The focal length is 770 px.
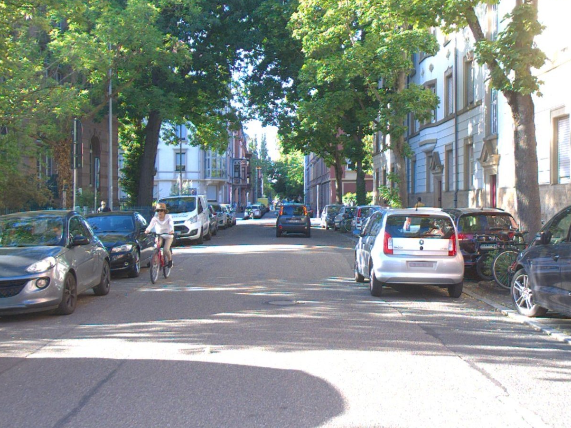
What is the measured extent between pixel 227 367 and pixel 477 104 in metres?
22.7

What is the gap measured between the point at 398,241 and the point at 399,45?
1432cm

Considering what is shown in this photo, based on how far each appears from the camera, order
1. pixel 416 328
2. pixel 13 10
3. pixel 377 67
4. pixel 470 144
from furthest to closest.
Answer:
pixel 470 144
pixel 377 67
pixel 13 10
pixel 416 328

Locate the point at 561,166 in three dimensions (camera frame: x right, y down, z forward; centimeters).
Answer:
(751, -124, 2036)

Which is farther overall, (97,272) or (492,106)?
(492,106)

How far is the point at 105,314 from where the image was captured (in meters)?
11.4

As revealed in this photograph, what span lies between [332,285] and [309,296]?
6.18 feet

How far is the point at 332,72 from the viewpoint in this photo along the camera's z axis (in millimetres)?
26122

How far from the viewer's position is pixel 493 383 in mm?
6700

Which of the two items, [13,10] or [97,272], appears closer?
[97,272]

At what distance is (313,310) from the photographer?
1130 cm

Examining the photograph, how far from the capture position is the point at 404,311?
37.4 feet

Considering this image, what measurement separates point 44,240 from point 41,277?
3.29ft

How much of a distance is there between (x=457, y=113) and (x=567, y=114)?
1152cm

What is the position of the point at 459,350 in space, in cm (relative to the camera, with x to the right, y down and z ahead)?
(190, 142, 827)

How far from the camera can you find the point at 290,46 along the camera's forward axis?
125 feet

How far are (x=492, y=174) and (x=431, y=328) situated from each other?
59.5 feet

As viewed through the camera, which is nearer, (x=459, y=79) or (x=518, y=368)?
(x=518, y=368)

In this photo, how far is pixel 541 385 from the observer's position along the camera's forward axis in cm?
659

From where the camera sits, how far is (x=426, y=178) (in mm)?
38175

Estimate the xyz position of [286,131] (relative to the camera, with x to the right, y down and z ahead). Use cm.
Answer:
(14, -606, 5942)

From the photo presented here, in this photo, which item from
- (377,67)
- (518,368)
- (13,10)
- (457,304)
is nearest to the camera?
(518,368)

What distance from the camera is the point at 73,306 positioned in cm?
1144
